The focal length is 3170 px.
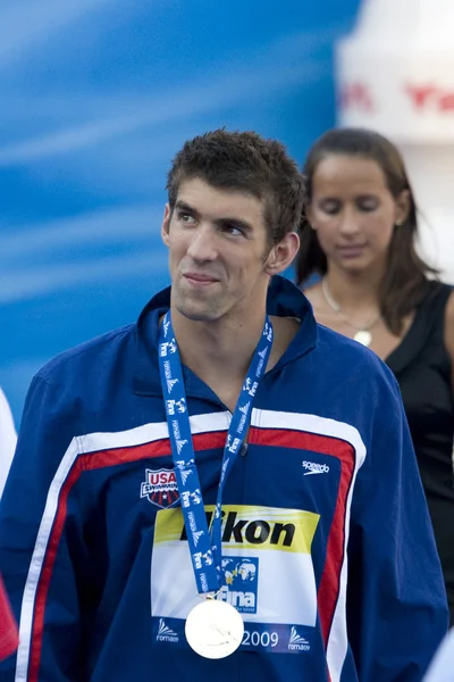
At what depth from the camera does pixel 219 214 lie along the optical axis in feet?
20.1

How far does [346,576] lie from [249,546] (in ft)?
1.57

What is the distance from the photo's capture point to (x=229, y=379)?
634cm

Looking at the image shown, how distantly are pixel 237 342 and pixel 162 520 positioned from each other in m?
0.47

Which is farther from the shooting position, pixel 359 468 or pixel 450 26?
pixel 450 26

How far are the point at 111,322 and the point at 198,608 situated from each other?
3475 mm

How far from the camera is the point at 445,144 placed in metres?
10.1

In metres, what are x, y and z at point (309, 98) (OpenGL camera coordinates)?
(0.26, 0.75, -9.84)

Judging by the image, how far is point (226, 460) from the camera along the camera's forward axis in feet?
19.7

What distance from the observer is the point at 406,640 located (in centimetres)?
666

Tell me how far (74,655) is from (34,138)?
2996 mm

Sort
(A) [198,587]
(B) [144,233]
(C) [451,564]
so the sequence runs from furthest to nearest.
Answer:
1. (B) [144,233]
2. (C) [451,564]
3. (A) [198,587]

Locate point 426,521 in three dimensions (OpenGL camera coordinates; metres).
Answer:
(0.43, -0.39, -6.84)

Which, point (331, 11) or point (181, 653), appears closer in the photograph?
point (181, 653)

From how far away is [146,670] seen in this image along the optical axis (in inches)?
240

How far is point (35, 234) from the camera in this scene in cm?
909

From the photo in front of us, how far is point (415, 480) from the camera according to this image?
6809mm

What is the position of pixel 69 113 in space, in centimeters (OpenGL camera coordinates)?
(-45, 66, -916)

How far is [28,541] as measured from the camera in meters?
6.14

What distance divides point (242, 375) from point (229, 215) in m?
0.38

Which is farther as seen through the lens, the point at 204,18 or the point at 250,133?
the point at 204,18

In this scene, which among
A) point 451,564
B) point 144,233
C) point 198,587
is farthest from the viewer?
point 144,233

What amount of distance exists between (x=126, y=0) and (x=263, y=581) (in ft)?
11.7
